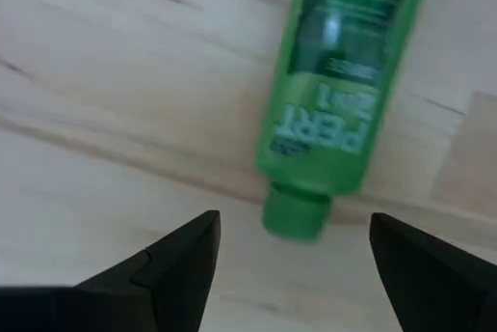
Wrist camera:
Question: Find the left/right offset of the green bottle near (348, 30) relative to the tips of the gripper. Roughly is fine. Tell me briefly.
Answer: Approximately 12 mm right.

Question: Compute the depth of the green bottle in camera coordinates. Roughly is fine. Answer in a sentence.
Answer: It's 85 mm away.

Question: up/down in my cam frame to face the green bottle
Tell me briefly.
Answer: Looks like up.

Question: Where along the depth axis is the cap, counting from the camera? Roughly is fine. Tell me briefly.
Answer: 103 mm.

